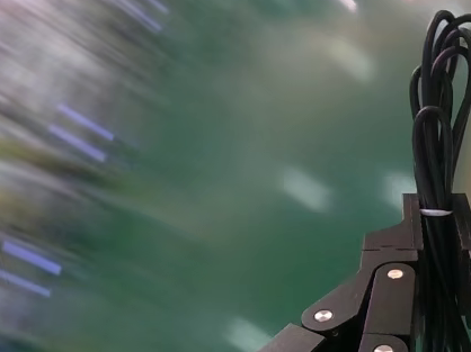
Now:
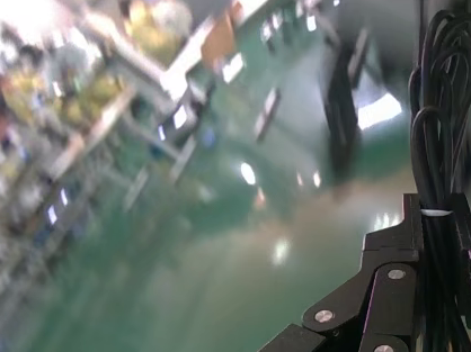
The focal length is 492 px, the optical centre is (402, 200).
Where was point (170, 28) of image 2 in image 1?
out of view
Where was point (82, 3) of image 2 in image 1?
out of view
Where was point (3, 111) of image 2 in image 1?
out of view
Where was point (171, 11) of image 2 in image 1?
out of view
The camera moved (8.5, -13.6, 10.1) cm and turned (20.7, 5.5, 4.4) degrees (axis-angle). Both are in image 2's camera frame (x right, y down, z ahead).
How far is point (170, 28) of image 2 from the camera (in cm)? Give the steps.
Same point in image 1: out of view, so can't triangulate
Depth ≈ 388.7 cm
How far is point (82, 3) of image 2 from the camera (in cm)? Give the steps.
Same point in image 1: out of view, so can't triangulate
Depth ≈ 401.1 cm
